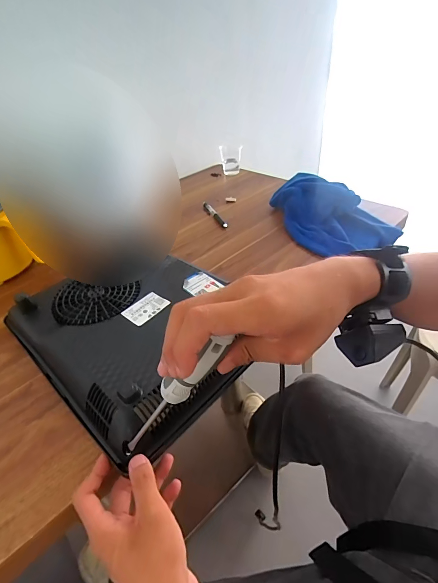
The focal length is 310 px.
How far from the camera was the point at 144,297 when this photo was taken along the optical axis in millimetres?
444

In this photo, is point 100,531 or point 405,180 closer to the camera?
point 100,531

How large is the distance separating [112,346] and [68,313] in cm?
9.9

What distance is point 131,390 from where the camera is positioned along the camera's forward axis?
317 mm

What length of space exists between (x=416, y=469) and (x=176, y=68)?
2.929ft

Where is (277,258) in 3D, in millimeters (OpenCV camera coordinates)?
(110, -62, 587)

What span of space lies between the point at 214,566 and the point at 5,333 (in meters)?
0.81

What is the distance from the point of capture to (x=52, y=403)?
0.38m

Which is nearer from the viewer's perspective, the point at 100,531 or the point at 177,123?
the point at 100,531

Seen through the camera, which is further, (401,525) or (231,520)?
(231,520)

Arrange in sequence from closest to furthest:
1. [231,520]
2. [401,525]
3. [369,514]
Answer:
[401,525]
[369,514]
[231,520]

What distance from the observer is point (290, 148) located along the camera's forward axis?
3.303ft

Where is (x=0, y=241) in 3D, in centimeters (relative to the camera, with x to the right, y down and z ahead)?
(-39.2, -8.9, 56.1)

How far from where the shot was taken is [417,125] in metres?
0.77

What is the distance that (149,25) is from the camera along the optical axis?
0.63 meters

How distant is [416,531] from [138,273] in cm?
76.2

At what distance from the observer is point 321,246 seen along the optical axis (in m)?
0.59

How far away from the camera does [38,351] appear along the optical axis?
421 mm

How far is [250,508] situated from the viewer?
2.955ft

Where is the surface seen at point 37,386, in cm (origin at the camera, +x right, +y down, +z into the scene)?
(-23.3, 12.2, 40.3)

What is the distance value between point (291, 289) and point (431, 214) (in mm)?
1209

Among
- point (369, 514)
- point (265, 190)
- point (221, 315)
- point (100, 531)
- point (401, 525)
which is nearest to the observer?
point (221, 315)

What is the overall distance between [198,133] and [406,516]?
94.8cm
